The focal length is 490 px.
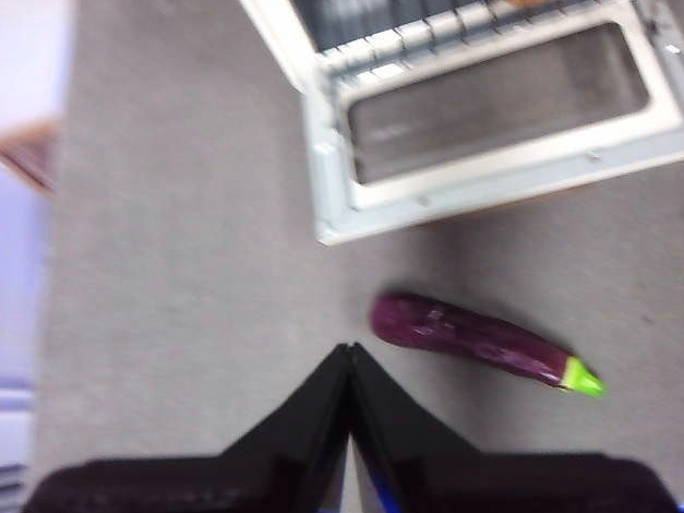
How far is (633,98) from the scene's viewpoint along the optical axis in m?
0.41

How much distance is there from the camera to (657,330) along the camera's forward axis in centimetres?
35.5

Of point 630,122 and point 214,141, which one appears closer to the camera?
point 630,122

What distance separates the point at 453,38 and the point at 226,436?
39.2cm

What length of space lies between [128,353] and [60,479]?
18.19 inches

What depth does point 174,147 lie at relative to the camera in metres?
0.53

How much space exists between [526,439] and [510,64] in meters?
0.32

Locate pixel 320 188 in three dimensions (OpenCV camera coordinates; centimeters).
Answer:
(-1.8, -5.6, 40.6)

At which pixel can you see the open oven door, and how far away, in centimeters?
[328,193], 40.1 centimeters

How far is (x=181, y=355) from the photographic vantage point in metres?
0.46

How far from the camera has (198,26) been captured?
0.57 meters

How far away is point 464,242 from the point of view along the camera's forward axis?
41.3cm

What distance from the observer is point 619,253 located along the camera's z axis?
37.6 centimetres

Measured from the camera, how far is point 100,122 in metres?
0.57

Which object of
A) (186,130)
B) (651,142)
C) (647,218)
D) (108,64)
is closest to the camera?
(651,142)

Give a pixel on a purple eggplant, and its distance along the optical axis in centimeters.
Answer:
[471, 337], 35.0 centimeters

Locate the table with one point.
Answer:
[156, 271]

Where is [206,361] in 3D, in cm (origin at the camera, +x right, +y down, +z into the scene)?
(-12.3, 9.6, 45.2)

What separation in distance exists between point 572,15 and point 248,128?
0.31 meters

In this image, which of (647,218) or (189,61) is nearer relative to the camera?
(647,218)
